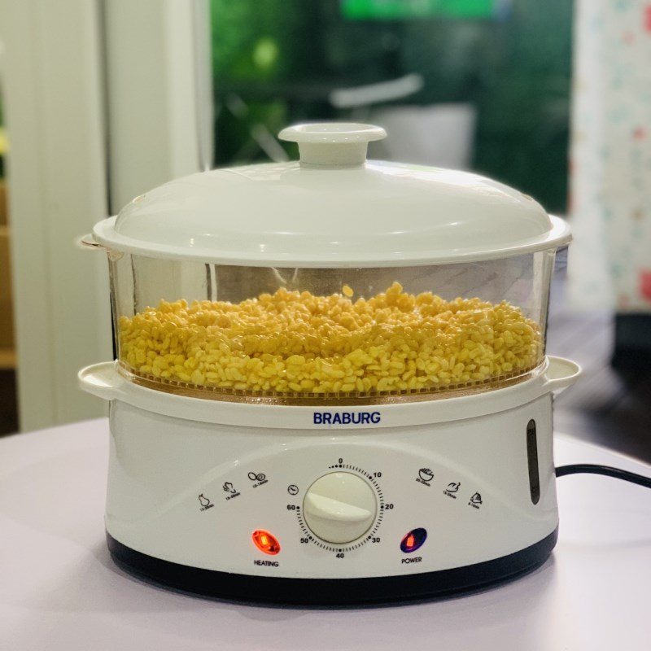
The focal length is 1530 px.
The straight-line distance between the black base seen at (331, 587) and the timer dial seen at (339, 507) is 2 inches.
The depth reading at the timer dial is 36 inches.
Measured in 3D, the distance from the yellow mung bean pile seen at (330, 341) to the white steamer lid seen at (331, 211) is 3 inches.
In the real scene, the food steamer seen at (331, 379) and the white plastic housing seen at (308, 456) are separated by 2 inches, point to point.
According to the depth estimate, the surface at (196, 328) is 38 inches from the camera.
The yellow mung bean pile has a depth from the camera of 37 inches.
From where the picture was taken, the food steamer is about 37 inches away.
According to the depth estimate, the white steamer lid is 36 inches from the camera.
